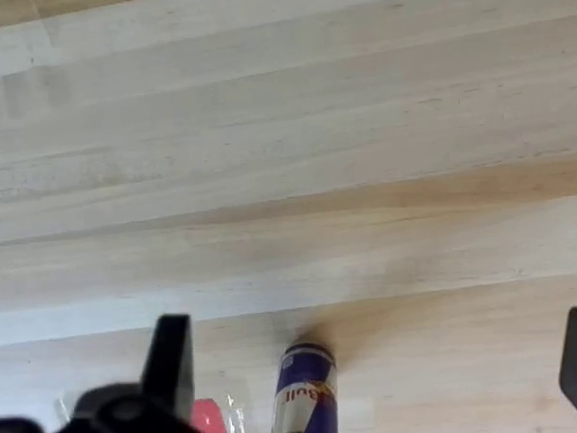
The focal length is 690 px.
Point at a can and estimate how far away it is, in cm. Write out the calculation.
Pixel: (305, 390)
Edges: (274, 415), (337, 413)
Apparent size = sqrt((337 - 274)**2 + (415 - 413)**2) = 63 px
Physical size ~ 4.9 cm
Depth = focal length * physical size / apparent size = 690 * 4.9 / 63 = 53.7 cm
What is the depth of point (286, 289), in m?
0.596
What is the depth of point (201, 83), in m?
0.532
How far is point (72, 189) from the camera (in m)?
0.580
